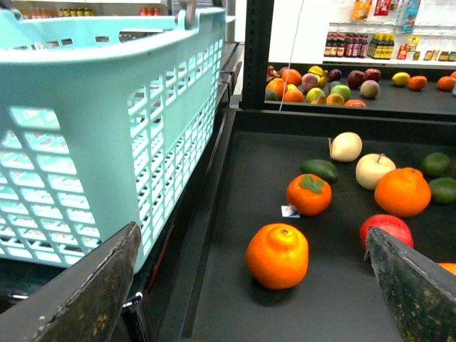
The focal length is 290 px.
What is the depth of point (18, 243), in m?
0.234
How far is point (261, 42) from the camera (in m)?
0.969
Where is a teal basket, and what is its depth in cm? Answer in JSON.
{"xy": [107, 128], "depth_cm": 16.1}
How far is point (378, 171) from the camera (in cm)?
64.7
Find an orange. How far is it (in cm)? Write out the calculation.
Pixel: (278, 255)
Opposite edges: (277, 223), (277, 289)
Span in the image = 289 − 223 = 66 px
Real span ≈ 9.6 cm
Distance from the camera = focal length × real span ÷ span in the image = 290 × 9.6 ÷ 66 = 42.2 cm
